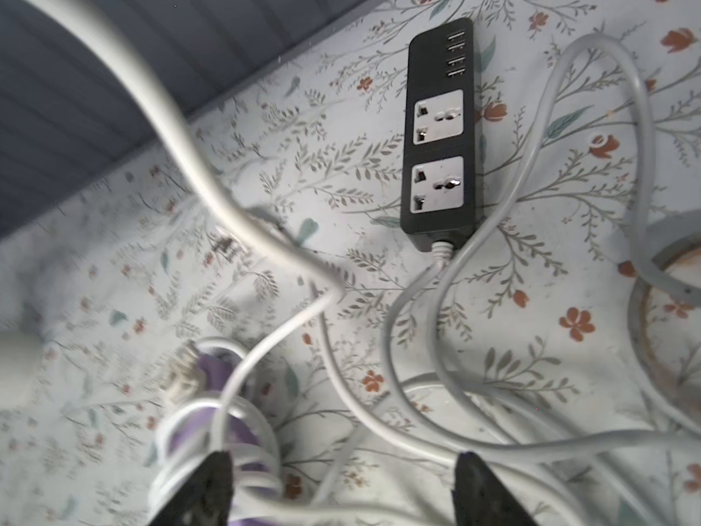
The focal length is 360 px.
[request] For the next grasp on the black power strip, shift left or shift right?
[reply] Right
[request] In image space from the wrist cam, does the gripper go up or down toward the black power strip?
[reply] Up
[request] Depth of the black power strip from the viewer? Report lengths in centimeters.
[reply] 24.1 cm
